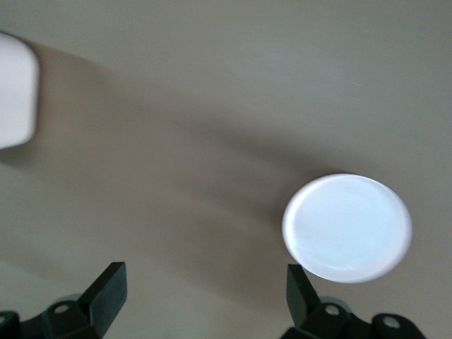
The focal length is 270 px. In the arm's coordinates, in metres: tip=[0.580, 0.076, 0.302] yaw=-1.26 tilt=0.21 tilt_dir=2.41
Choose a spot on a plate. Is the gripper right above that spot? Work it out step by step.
Plate: at (347, 227)
Going straight down, the gripper lands at: (252, 166)
Offset right in the image: about 0.156 m
Offset up in the image: about -0.097 m
Image right, in the arm's axes = (cos(yaw), sin(yaw)) = (cos(-1.26), sin(-1.26)) = (0.306, -0.952)
Image up, in the arm's axes = (-sin(yaw), cos(yaw)) = (0.952, 0.306)
Move = offset right * image right + offset up * image up = 0.156 * (0.306, -0.952) + (-0.097) * (0.952, 0.306) = (-0.045, -0.178) m
New position = tip + move = (0.580, 0.076) + (-0.045, -0.178) = (0.535, -0.102) m
Length of the move = sqrt((-0.045)^2 + (-0.178)^2) = 0.184 m
Lined up (within 0.02 m)? 0.184 >= 0.02, so no
